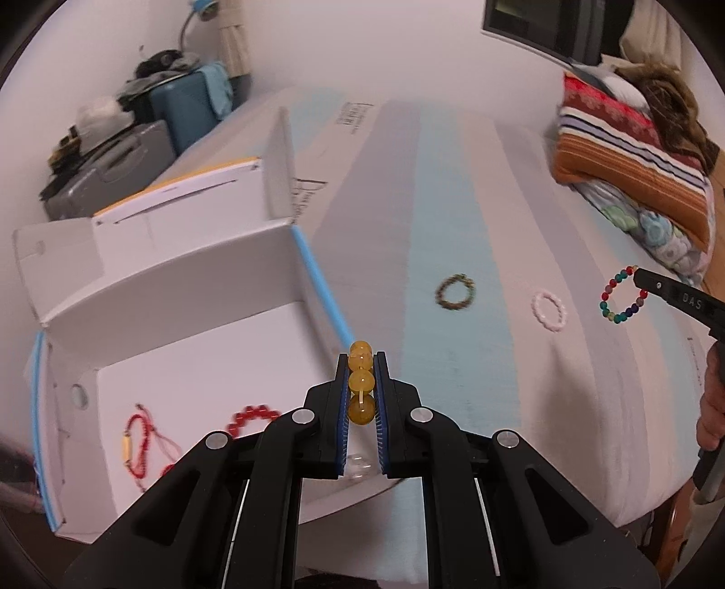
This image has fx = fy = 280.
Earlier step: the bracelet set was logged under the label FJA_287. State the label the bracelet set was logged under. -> FJA_287
Would the striped sheet at pixel <453, 190> be farther from the viewpoint than the point at <156, 471>? -> yes
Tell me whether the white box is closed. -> No, it's open.
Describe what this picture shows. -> A black gripper holds a string of amber-coloured beads near an open white box with red beaded items inside, while other bracelets lie on a striped sheet and a second gripper on the right holds a multicoloured one.
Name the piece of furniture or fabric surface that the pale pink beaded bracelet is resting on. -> The striped sheet
